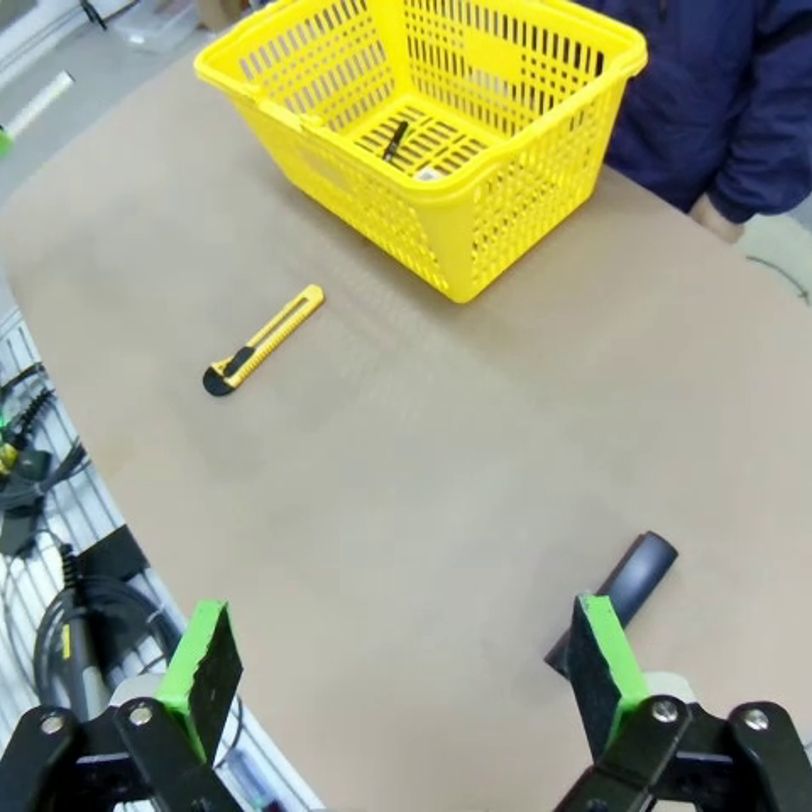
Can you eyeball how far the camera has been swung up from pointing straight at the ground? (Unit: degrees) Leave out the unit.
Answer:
27
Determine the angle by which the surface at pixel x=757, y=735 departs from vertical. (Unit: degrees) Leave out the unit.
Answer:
41
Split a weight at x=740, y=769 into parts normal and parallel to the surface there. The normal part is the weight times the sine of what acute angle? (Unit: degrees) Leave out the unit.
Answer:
19
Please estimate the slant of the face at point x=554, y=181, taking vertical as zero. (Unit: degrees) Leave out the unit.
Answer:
9
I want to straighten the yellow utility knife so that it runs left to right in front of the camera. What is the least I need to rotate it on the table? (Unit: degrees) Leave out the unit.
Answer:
40
